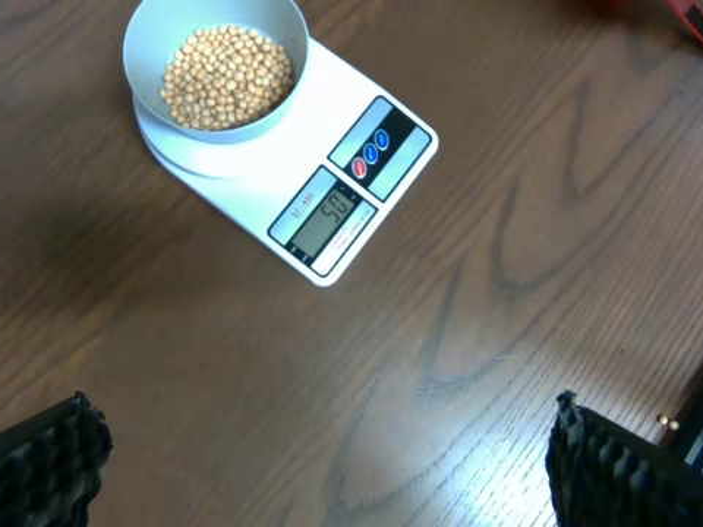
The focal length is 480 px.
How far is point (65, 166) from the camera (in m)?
0.377
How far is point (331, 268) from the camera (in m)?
0.352
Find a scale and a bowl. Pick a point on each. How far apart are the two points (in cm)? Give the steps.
Scale: pixel (306, 183), depth ≈ 35.6 cm
Bowl: pixel (173, 24), depth ≈ 33.5 cm
Gap across the image ≈ 14.5 cm
Depth gap = 35.6 - 33.5 = 2.1 cm
Distance = √(gap across the image² + depth gap²) = √(14.5² + 2.1²) = 14.7 cm
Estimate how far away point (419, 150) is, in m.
0.372
